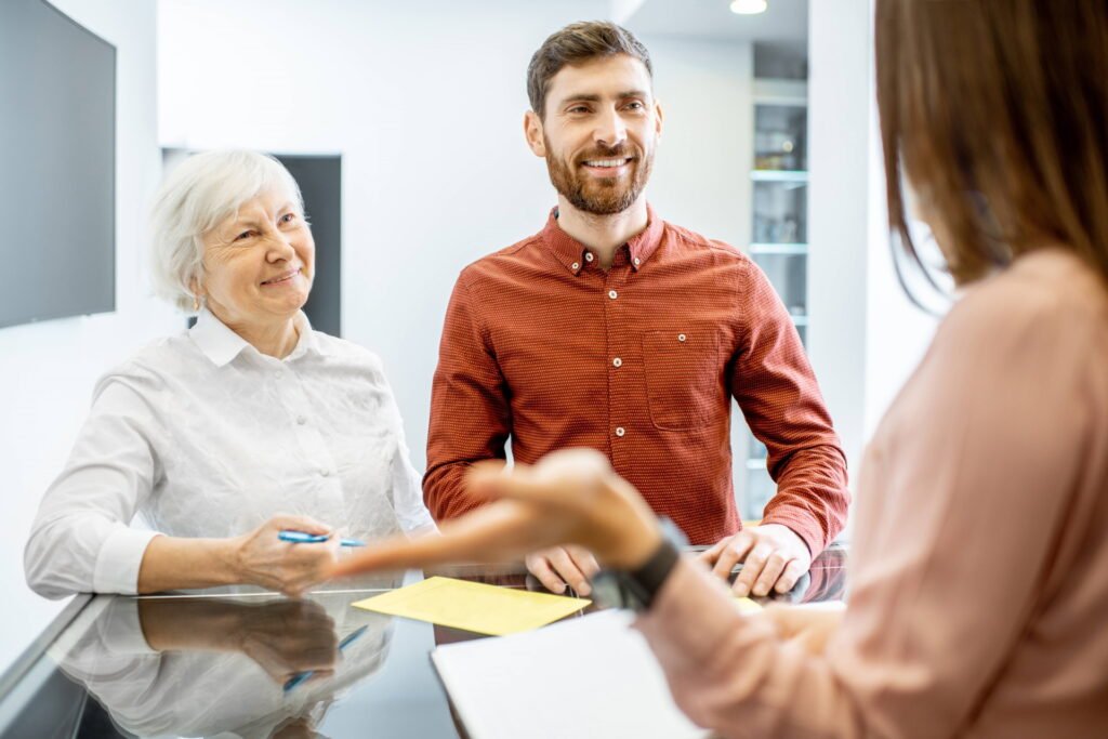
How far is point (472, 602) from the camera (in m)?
1.222
